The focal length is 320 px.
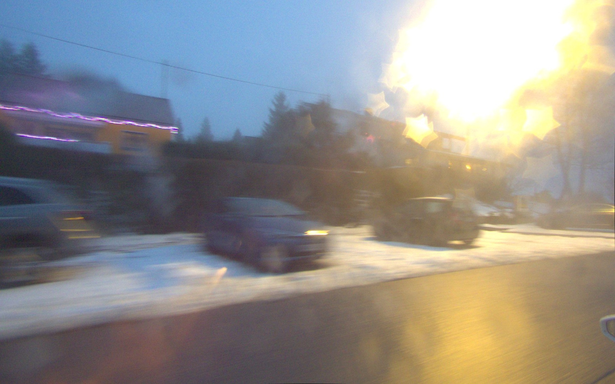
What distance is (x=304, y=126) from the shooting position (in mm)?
18375

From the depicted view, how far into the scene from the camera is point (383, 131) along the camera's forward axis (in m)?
33.5

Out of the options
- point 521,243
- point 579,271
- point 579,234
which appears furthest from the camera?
point 579,234

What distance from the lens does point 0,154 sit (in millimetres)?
7514

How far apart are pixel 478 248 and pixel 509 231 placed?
695 cm

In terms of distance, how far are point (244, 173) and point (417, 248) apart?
6.20 m

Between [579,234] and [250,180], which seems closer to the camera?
[250,180]

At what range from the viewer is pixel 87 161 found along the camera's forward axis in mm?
8522

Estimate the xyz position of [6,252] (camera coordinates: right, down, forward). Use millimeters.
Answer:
(-4506, 838, 4682)

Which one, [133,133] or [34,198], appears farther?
[133,133]

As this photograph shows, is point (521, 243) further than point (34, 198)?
Yes

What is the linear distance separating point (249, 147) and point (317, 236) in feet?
29.1

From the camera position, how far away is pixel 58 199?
5.23m

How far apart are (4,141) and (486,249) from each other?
12.5 m

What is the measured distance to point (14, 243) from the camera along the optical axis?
477cm

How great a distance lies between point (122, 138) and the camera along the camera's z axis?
22088 mm

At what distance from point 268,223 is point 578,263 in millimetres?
7123

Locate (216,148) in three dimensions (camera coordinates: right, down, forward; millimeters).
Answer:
(-3482, -1641, 11721)

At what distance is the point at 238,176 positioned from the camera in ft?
35.6

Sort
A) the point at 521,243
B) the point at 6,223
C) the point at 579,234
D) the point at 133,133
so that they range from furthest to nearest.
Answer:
the point at 133,133, the point at 579,234, the point at 521,243, the point at 6,223

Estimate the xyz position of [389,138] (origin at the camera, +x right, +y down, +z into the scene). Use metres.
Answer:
(8.60, -5.84, 34.11)

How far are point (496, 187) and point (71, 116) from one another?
32.5 meters

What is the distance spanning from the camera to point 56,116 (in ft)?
65.3
